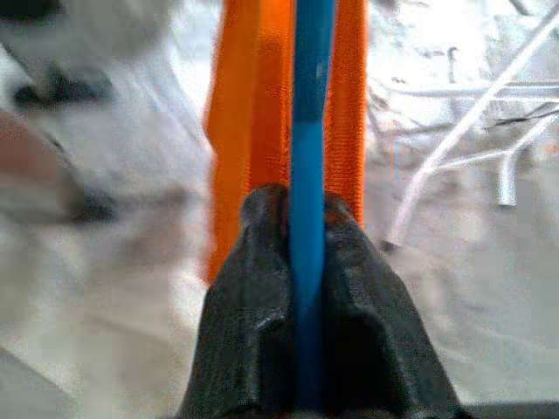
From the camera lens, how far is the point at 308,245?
0.068 m

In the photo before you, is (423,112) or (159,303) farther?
(423,112)

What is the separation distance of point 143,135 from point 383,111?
679mm

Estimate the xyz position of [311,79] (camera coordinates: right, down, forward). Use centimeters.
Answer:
(0.7, -2.6, 7.3)

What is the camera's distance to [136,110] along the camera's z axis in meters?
0.783

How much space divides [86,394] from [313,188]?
32.11 inches

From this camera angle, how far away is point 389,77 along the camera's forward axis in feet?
3.551

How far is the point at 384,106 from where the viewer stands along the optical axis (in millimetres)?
1060

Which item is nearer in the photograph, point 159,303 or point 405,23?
point 159,303

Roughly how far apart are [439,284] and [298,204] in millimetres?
1137

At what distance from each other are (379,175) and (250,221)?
3.260 ft

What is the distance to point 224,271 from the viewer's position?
0.216ft

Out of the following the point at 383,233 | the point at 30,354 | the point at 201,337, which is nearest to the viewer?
the point at 201,337

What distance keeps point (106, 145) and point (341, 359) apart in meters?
0.801

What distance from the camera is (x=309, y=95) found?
74 millimetres

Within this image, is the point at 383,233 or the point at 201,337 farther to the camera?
the point at 383,233

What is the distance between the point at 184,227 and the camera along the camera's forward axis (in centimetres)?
79.3

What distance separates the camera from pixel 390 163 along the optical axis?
1044mm

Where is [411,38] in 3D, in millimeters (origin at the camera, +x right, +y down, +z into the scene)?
(431, -538, 1144)

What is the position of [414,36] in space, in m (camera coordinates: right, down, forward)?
(0.442, -0.549, 1.149)

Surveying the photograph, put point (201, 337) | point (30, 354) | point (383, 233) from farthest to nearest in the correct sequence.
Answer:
point (383, 233) → point (30, 354) → point (201, 337)

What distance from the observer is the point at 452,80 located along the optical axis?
1.205 meters
